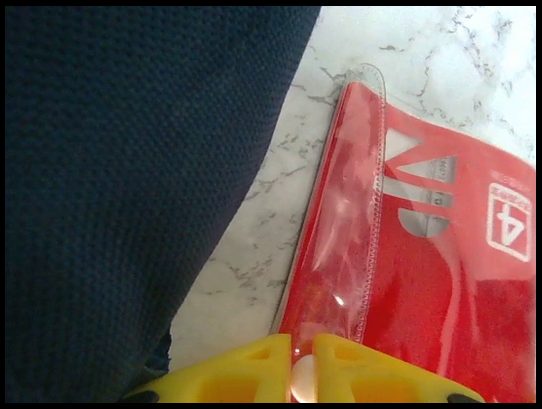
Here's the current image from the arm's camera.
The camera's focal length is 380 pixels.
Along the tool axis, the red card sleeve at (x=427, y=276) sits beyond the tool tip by 5.1 cm.
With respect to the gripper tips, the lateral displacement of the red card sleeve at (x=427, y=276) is 4.7 cm to the right.
